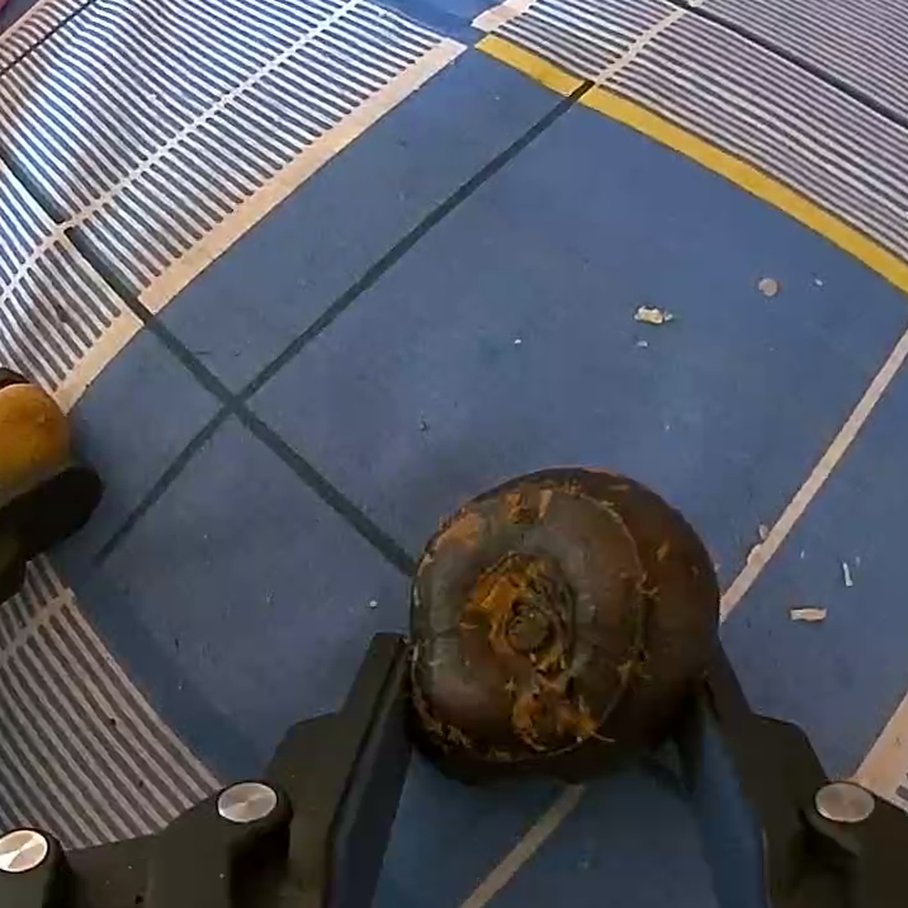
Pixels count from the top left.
With a single light equally far from each, which of the tan fruit near (20, 433) or the dark brown wrinkled fruit near (562, 599) would shade a tinier patch of the surface behind it?
Answer: the tan fruit
Should a claim that the tan fruit near (20, 433) takes up less space than the dark brown wrinkled fruit near (562, 599) be corrected?
Answer: no
With the camera looking straight north, which compass direction, east or west, leads from the dark brown wrinkled fruit near (562, 599) toward the tan fruit near (20, 433)?
Answer: west
To crop this photo so the dark brown wrinkled fruit near (562, 599) stays in but the tan fruit near (20, 433) is cut off, which side should I trim from, right or left?
Answer: left
